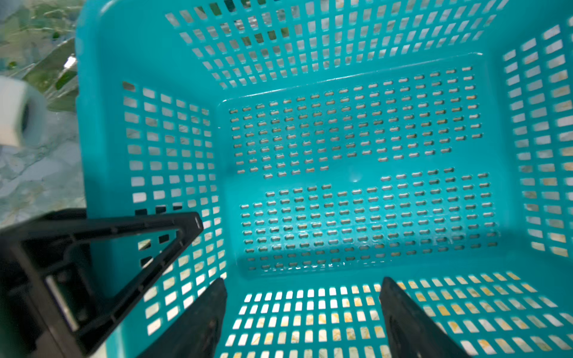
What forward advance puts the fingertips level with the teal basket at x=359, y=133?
Close to 5.8 in.

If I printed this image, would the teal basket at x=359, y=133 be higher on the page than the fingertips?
Yes.

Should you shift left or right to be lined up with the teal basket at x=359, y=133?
Easy: right.

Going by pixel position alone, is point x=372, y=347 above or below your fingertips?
In the camera image, point x=372, y=347 is below the fingertips.

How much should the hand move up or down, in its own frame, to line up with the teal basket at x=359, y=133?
Move 1.1 in up.

